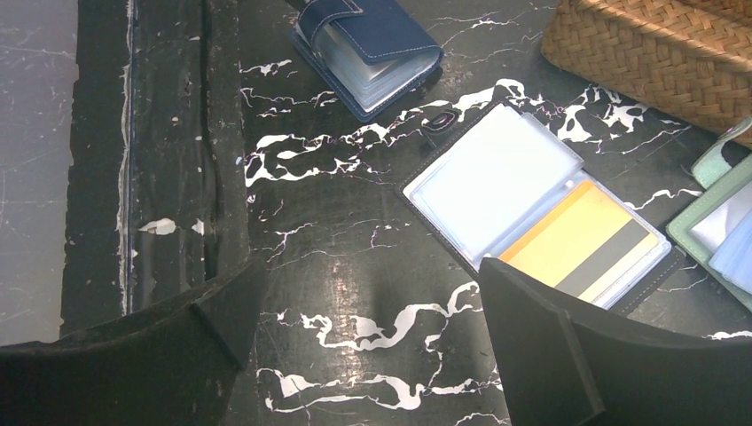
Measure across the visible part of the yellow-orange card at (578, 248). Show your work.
Real size ≈ 5.5 cm
Edges: (547, 214), (611, 284)
Apparent size = √((611 - 547)² + (284 - 214)²) = 95 px
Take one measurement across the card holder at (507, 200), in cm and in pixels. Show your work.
Real size ≈ 14.5 cm
Edges: (446, 141), (615, 300)
Apparent size = √((615 - 446)² + (300 - 141)²) = 232 px
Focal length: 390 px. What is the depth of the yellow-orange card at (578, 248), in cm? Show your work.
Depth = focal length × real size / apparent size = 390 × 5.5 / 95 = 22.6 cm
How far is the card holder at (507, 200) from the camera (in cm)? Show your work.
Depth = focal length × real size / apparent size = 390 × 14.5 / 232 = 24.4 cm
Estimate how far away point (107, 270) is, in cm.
29.4
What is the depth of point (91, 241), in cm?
30.1
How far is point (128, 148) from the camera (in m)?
0.32
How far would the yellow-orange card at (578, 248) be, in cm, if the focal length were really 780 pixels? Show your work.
Depth = focal length × real size / apparent size = 780 × 5.5 / 95 = 45.2 cm
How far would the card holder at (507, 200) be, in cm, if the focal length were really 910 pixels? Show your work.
Depth = focal length × real size / apparent size = 910 × 14.5 / 232 = 56.9 cm
